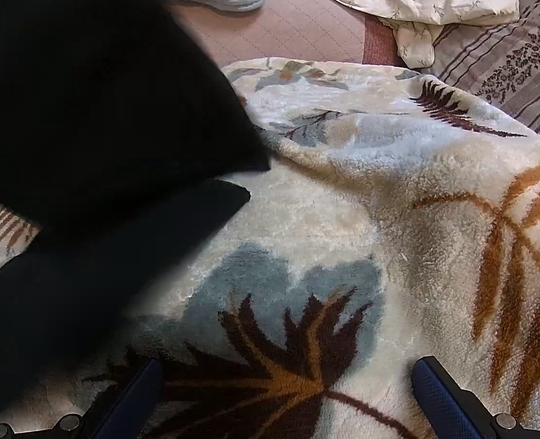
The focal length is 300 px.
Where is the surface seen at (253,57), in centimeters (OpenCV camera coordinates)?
(-3.0, -27.3, 44.2)

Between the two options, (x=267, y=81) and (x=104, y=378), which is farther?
(x=267, y=81)

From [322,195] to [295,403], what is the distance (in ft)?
0.384

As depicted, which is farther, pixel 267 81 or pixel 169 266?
pixel 267 81

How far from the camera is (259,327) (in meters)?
0.111

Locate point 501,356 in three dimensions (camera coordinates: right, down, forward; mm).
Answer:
(89, 48, 79)

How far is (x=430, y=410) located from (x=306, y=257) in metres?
0.086

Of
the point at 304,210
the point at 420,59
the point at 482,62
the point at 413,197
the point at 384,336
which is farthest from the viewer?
the point at 420,59

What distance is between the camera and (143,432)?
77 millimetres

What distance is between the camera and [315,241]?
0.476 ft

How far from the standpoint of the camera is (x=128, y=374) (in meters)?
0.083

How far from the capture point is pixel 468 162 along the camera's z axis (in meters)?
0.109

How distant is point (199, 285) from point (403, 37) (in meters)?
0.534

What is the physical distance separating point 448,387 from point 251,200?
0.137 metres

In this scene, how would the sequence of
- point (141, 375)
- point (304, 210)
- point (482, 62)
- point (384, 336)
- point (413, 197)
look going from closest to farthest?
point (141, 375), point (384, 336), point (413, 197), point (304, 210), point (482, 62)

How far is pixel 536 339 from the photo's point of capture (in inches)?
2.75

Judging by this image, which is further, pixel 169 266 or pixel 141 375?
pixel 169 266

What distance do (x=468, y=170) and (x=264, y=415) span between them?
5.06 inches

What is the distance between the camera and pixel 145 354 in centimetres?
10.1

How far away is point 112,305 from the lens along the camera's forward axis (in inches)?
4.56

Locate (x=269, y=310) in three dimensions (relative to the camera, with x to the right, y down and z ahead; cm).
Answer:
(0.0, 3.7, 11.7)

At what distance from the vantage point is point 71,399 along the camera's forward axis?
8.4 centimetres

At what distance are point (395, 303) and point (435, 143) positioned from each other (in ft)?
0.265
